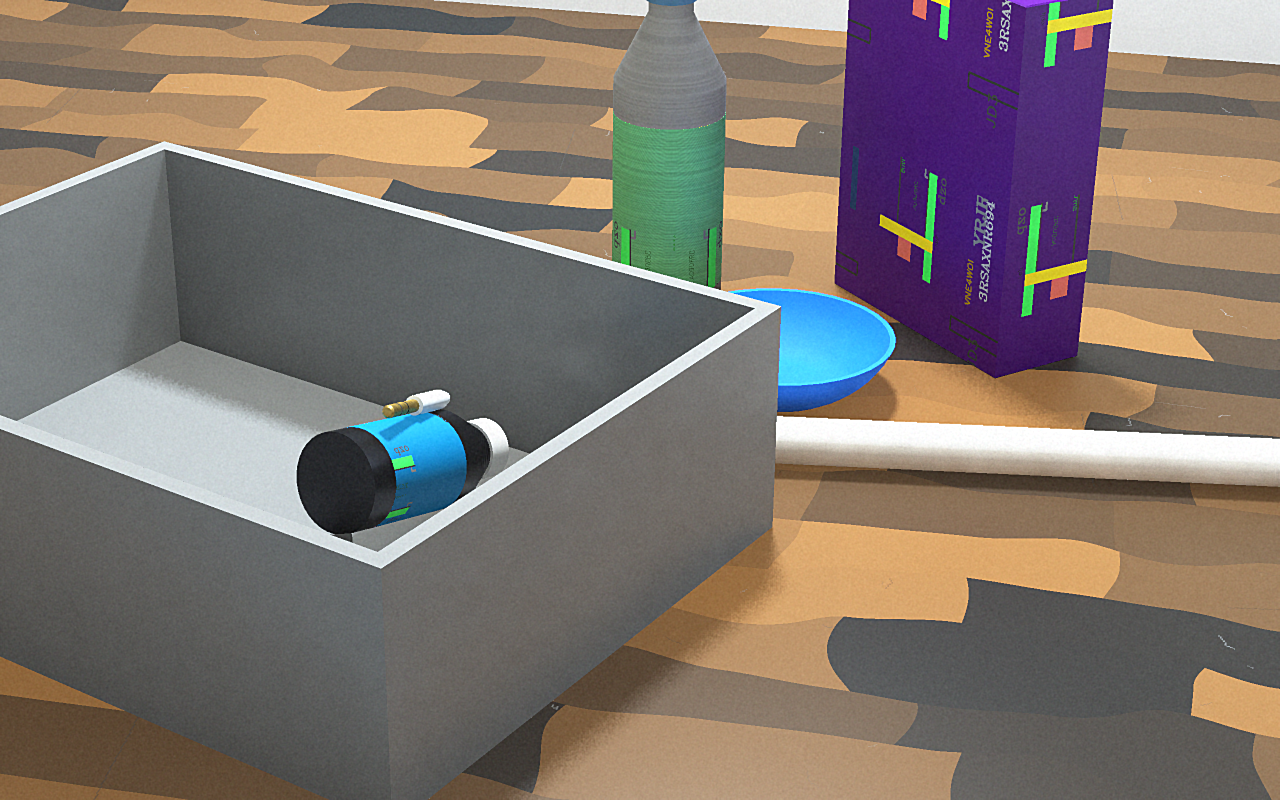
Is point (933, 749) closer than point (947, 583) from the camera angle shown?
Yes

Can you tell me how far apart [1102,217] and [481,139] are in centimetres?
44.1

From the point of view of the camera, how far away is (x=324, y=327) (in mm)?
1280

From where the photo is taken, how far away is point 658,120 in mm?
1337

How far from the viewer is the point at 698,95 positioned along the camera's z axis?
4.378ft

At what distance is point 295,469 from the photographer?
47.63 inches

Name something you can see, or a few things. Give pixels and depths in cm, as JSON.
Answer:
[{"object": "plug", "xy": [417, 404], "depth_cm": 112.4}]

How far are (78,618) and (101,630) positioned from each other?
0.014 metres

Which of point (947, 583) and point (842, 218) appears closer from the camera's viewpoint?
point (947, 583)

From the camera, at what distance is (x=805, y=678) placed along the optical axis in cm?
104.3

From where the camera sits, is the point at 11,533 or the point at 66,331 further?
the point at 66,331

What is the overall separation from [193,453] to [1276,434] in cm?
57.9

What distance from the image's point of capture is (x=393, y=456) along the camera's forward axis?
3.594 ft

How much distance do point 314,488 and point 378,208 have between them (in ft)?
0.615

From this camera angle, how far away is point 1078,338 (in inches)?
52.97

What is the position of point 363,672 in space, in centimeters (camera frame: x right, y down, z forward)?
(-10.8, 10.7, 91.6)

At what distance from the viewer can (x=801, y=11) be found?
1.914m

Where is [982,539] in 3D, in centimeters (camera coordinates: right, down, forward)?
(16.9, 6.9, 115.7)
